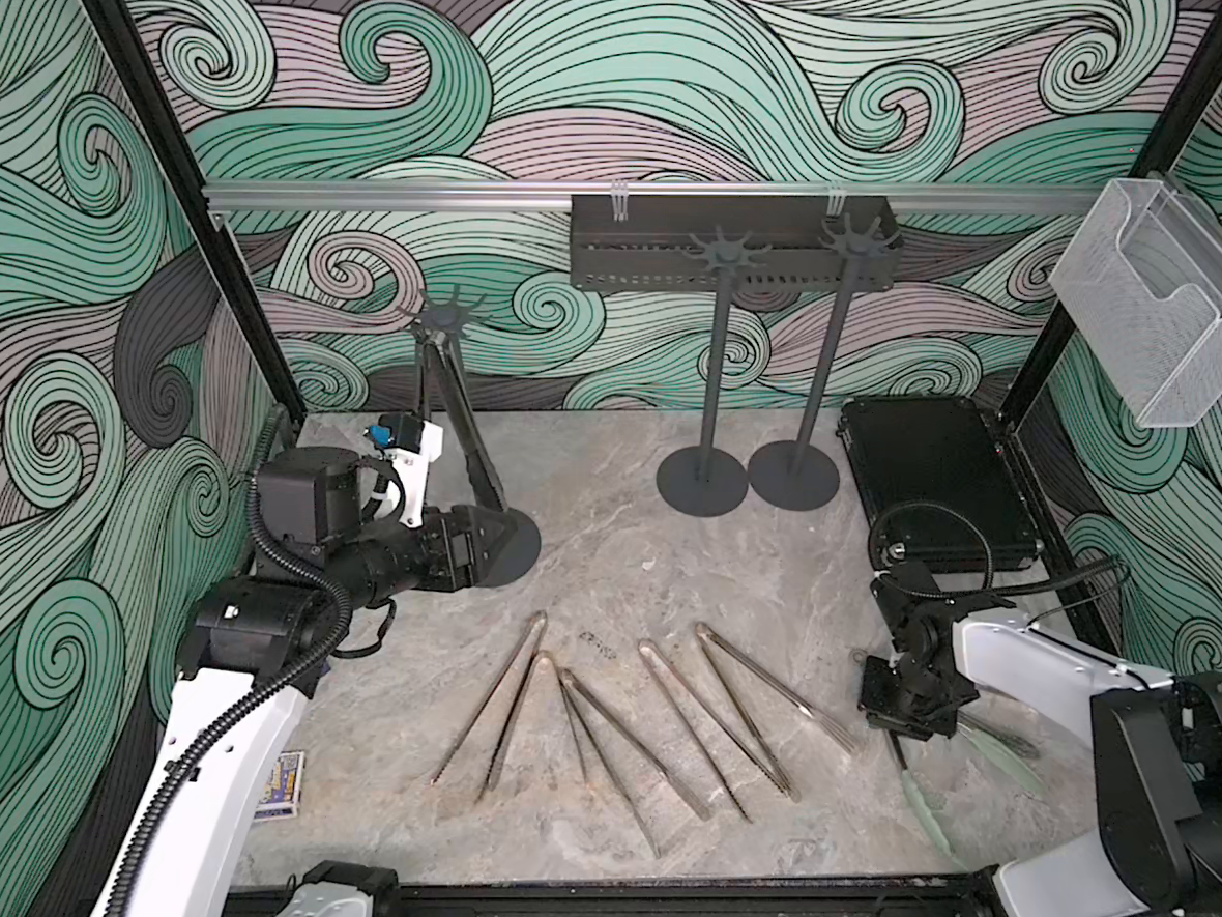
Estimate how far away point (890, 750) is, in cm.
87.7
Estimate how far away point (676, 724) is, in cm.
90.3
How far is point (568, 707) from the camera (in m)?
0.901
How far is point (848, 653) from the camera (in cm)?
96.3
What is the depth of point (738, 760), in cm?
87.9
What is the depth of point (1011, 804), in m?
0.848
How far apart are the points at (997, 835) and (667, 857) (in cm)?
36.4
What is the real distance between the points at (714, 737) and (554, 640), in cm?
23.6
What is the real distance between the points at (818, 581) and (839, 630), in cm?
7.5
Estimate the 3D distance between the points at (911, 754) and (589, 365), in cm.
71.6
